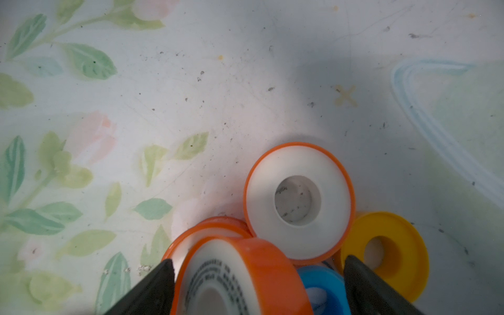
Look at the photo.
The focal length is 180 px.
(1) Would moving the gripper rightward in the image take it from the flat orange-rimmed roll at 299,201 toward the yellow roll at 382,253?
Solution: yes
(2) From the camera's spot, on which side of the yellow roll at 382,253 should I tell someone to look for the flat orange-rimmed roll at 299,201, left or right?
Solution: left
